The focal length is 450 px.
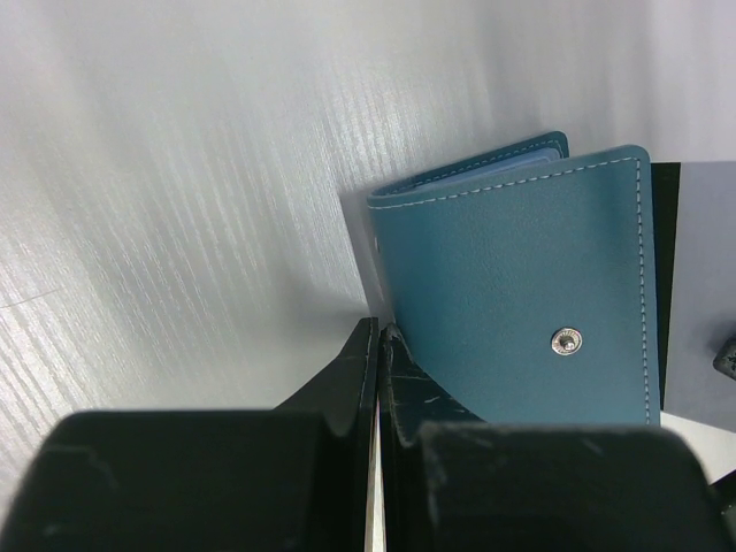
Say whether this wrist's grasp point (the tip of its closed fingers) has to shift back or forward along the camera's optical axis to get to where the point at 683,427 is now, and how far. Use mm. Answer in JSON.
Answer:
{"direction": "forward", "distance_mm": 73}

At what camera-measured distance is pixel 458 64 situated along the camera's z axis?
139 mm

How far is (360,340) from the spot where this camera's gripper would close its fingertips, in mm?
27

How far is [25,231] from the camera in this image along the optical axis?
0.369 ft

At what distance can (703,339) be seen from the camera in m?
0.127

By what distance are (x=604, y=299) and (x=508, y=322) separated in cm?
2.7

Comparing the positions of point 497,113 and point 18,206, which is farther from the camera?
point 497,113

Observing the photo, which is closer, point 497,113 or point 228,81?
point 228,81

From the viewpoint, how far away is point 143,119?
11.5 cm

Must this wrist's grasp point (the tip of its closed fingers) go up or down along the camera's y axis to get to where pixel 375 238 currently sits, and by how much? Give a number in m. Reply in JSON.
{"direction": "up", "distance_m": 0.031}

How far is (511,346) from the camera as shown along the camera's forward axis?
0.131 metres

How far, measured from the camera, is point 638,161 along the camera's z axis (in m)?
0.113

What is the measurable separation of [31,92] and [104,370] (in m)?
0.074

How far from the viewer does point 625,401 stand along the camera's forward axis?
0.133m

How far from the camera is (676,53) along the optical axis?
0.165 m

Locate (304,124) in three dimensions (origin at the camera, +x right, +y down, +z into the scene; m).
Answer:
(-0.020, -0.044, 0.128)

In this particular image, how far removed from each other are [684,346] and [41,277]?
179 mm

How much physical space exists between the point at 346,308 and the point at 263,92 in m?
0.069

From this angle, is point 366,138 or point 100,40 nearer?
point 100,40

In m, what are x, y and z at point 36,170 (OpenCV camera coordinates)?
(-0.084, -0.026, 0.110)

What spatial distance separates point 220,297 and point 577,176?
10.4 cm

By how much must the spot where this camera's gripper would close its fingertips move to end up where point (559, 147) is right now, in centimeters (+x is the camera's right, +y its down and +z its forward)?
(6.2, -6.3, 0.3)

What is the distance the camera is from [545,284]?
0.124 meters

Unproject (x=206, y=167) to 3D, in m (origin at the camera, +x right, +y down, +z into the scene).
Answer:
(-0.046, -0.030, 0.123)

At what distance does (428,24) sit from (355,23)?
2.3cm
